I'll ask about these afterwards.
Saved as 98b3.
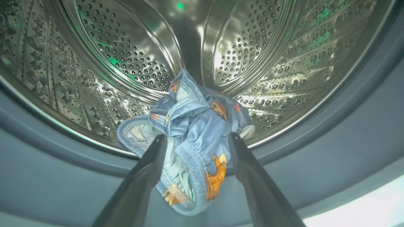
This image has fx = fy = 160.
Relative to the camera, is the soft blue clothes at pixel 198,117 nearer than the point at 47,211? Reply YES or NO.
NO

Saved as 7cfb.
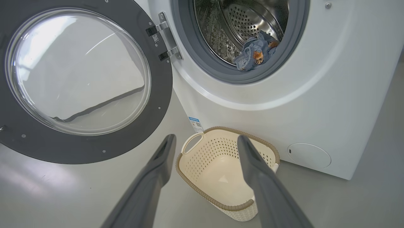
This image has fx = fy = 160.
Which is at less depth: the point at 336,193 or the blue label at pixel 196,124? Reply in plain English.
Of the point at 336,193 and the blue label at pixel 196,124, the lower depth value goes to the point at 336,193.

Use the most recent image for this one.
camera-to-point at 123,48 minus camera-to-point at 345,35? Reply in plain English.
The range offset of the point at 123,48 beyond the point at 345,35 is 17.4 cm.

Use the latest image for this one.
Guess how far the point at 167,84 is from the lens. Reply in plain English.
The camera sees the point at 167,84 at a depth of 51.2 cm.

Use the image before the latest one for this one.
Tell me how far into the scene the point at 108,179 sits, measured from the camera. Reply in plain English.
The point at 108,179 sits 14.0 cm from the camera.

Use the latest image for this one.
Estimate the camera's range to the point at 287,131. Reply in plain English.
The depth of the point at 287,131 is 40.9 cm.

